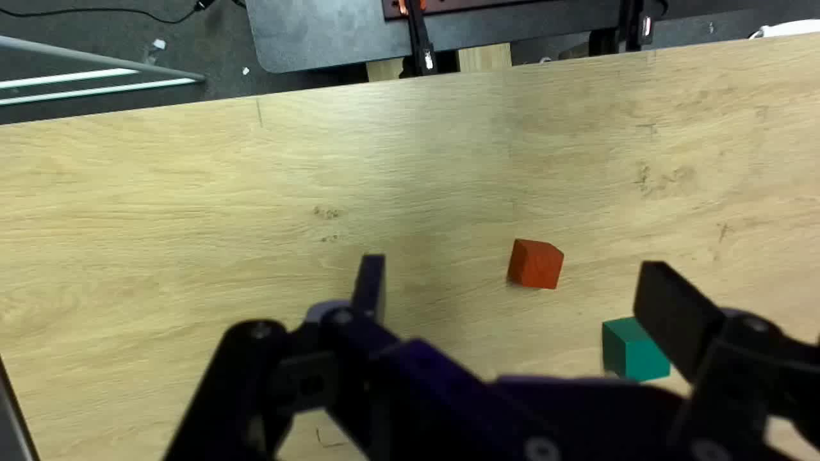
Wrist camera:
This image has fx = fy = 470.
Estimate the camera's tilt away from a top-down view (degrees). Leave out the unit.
16
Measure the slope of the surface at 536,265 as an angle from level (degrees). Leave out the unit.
11
